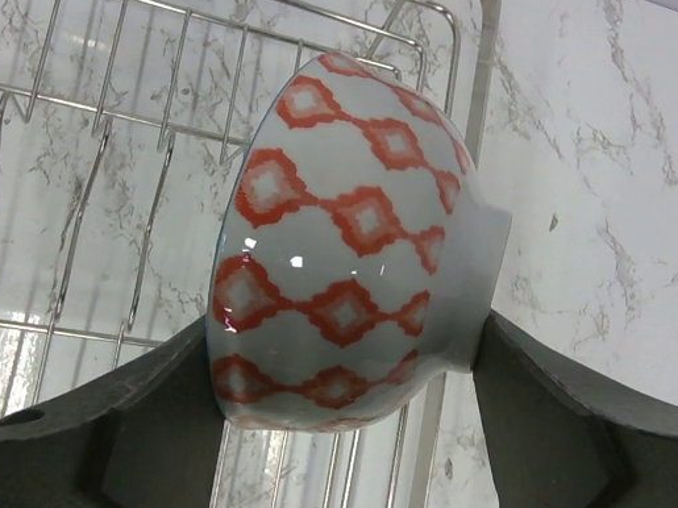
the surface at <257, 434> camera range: 11.5 inches
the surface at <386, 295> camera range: 4.4 inches
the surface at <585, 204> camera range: 13.7 inches
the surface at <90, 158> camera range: 10.9 inches
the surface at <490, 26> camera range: 8.4 inches
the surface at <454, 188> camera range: 5.0 inches
